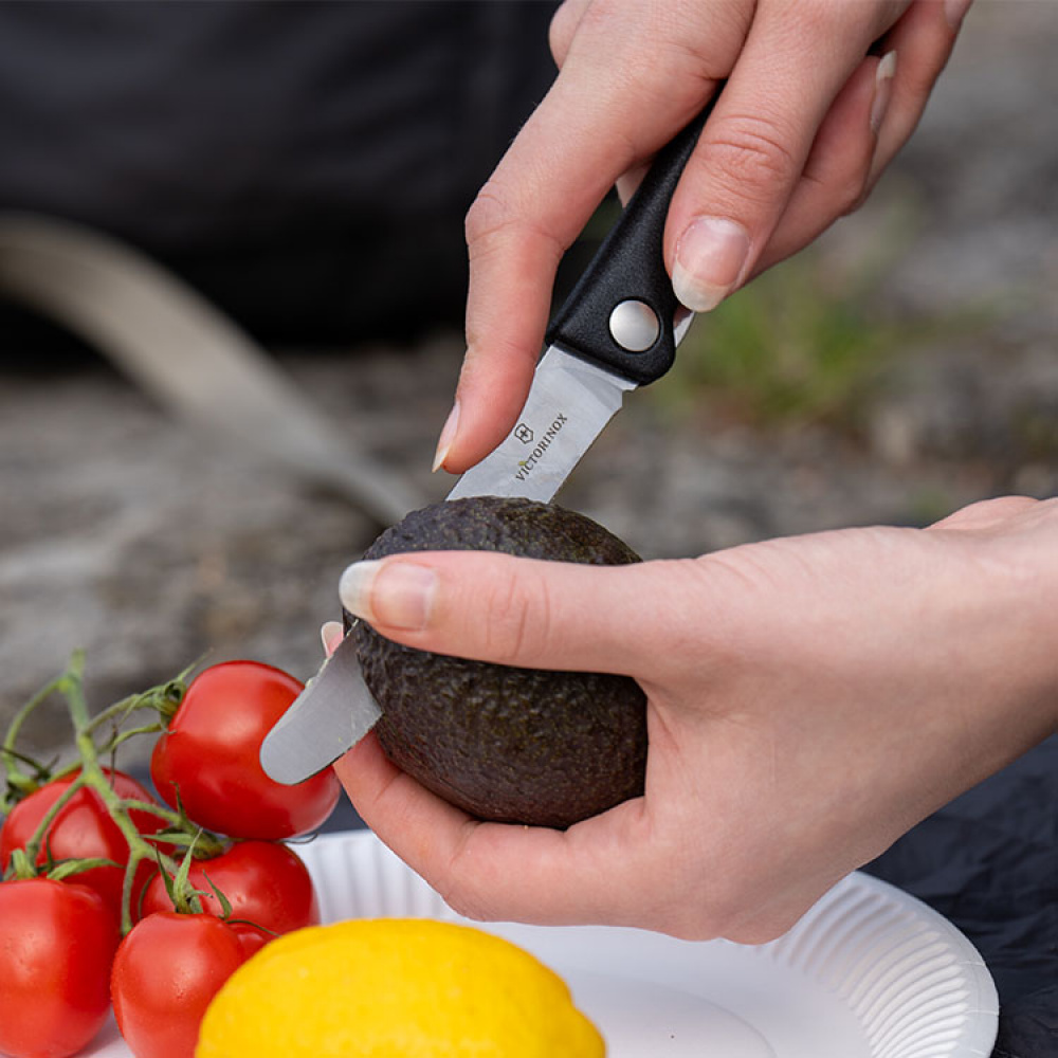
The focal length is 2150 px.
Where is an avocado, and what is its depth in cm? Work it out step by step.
Location: (507, 706)
Edge pixels: (453, 503), (551, 826)
Size in pixels = sqrt((551 - 453)^2 + (826 - 503)^2) = 338 px
Real size ≈ 6.3 cm
Depth = focal length * real size / size in pixels = 2150 * 6.3 / 338 = 40.1 cm
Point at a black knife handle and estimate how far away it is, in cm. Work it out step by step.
Location: (632, 274)
Edge pixels: (600, 363), (718, 86)
Size in pixels = sqrt((718 - 600)^2 + (363 - 86)^2) = 301 px
Real size ≈ 6.6 cm
Depth = focal length * real size / size in pixels = 2150 * 6.6 / 301 = 47.1 cm
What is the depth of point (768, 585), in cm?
37.6
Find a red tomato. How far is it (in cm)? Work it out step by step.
Location: (233, 756)
Edge pixels: (197, 676), (277, 839)
Size in pixels = sqrt((277 - 197)^2 + (839 - 676)^2) = 182 px
Real size ≈ 3.7 cm
Depth = focal length * real size / size in pixels = 2150 * 3.7 / 182 = 43.7 cm
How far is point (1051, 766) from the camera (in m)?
0.519
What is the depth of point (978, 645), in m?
0.384
